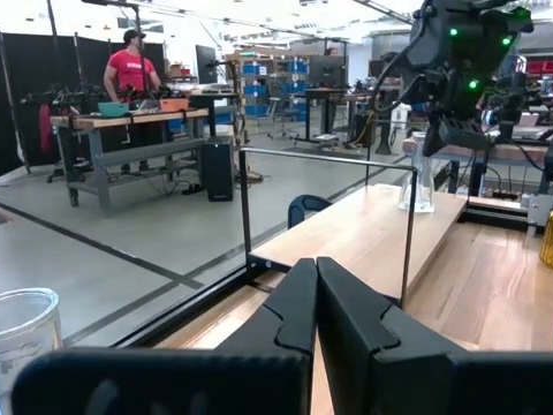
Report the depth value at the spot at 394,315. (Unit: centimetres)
6.9 cm
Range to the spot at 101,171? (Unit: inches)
128.2 in
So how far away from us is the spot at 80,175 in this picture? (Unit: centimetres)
368.0 cm
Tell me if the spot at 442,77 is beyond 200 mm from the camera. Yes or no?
yes
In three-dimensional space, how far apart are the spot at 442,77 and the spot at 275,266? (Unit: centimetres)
33.1 cm
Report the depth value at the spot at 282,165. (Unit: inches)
198.9 in
